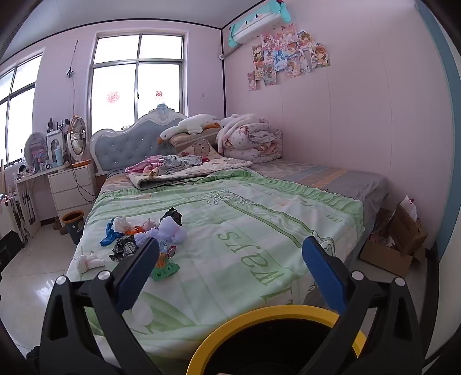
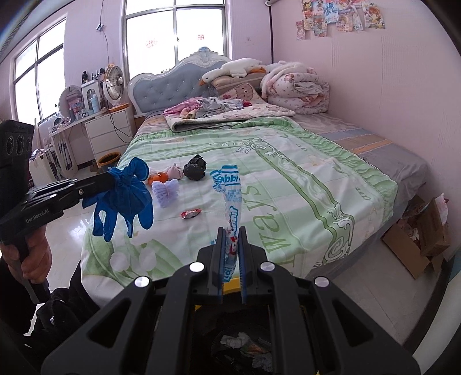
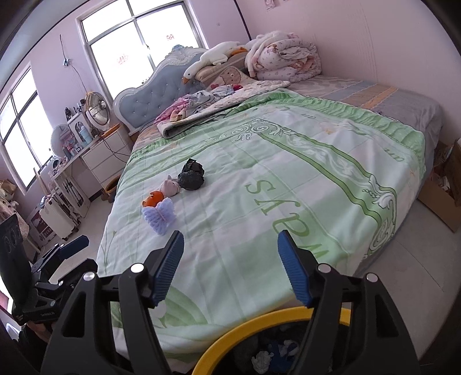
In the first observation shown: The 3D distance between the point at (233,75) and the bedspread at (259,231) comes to 267cm.
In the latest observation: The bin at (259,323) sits 18cm from the camera.
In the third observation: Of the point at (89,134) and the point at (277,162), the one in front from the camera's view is the point at (277,162).
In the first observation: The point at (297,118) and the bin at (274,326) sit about 186cm from each other.
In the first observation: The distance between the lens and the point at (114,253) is 35cm.
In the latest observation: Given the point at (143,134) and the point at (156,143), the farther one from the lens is the point at (143,134).
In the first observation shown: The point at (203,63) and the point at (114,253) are 293cm apart.
